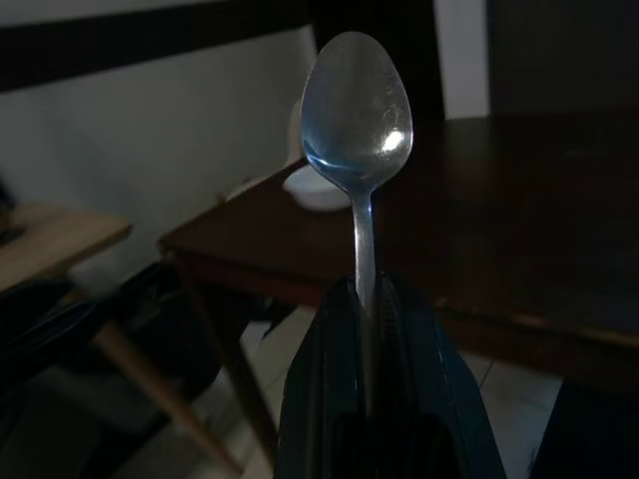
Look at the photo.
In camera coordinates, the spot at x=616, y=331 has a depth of 0.287 m.
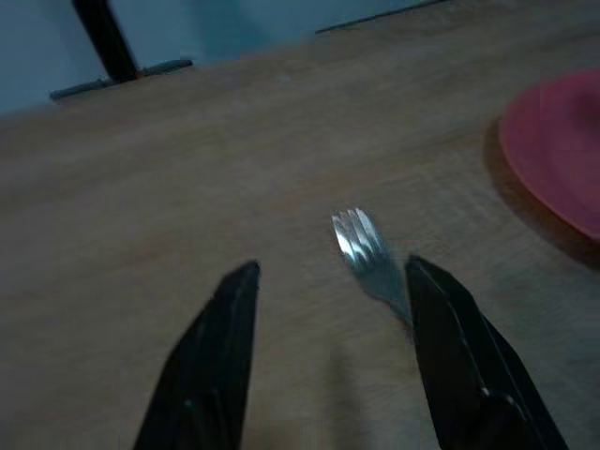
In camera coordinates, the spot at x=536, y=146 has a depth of 0.237 m.
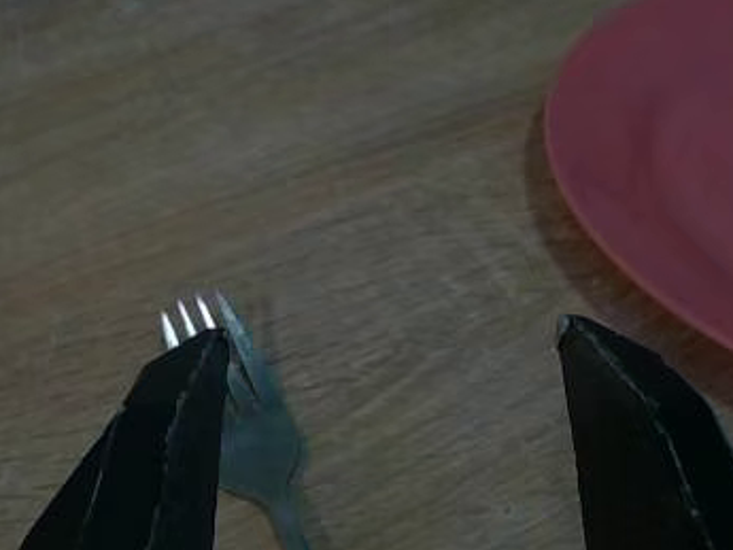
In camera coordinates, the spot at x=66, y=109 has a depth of 0.304 m.
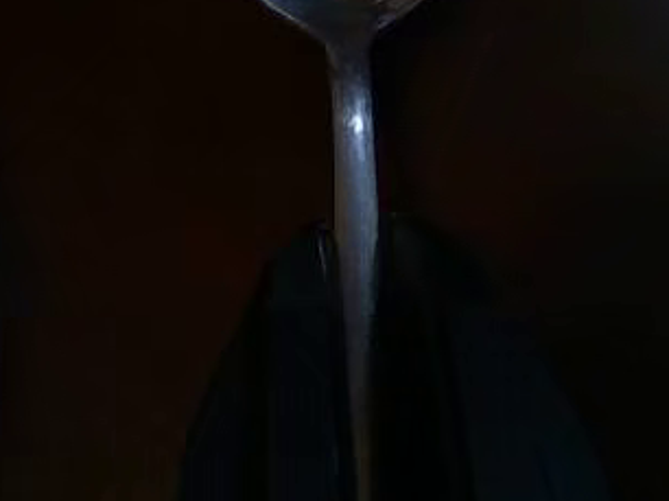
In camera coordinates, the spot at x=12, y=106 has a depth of 0.145 m.
